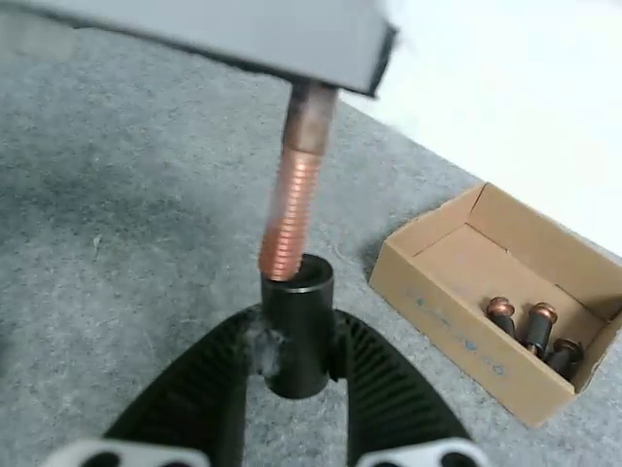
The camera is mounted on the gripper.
Prompt: Checking: how far is the black sleeve at (x=296, y=326) from my camera right now?
Response: I'd say 4.5in.

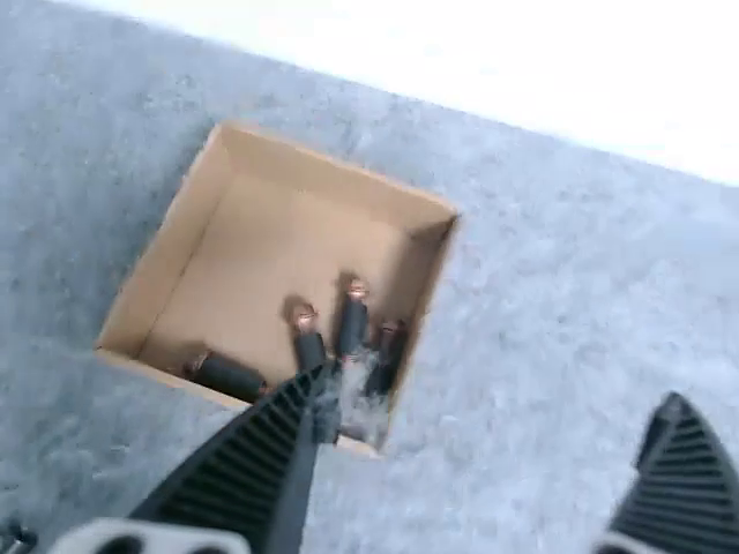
Prompt: Checking: how far is the box at (x=267, y=247) from my camera right now?
Response: I'd say 13.3in.

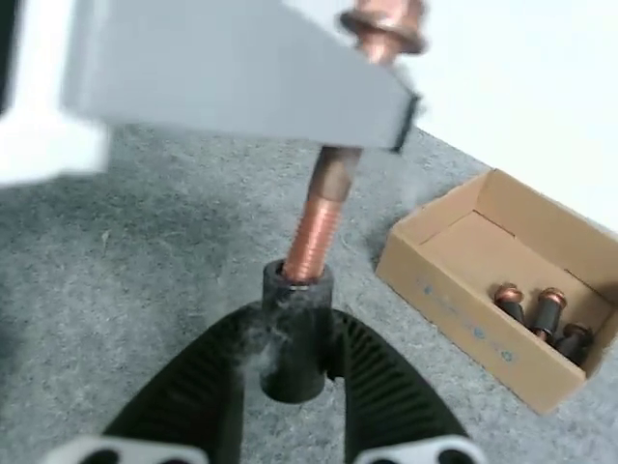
Prompt: Checking: how far is pixel (x=508, y=224) from my camera right now?
Response: I'd say 16.0in.

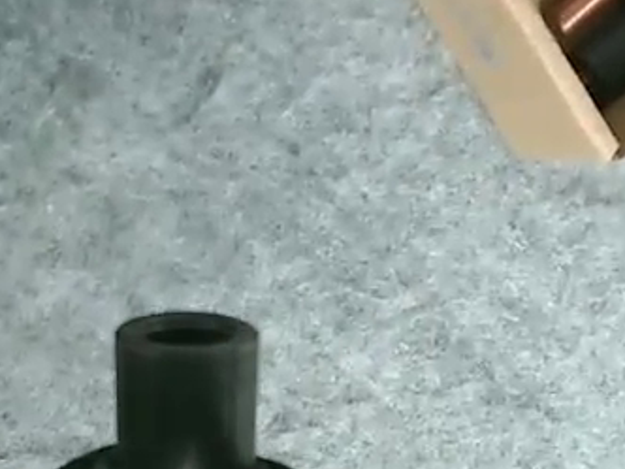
Prompt: Checking: how far is pixel (x=475, y=10) from my camera right now?
Response: I'd say 9.0in.

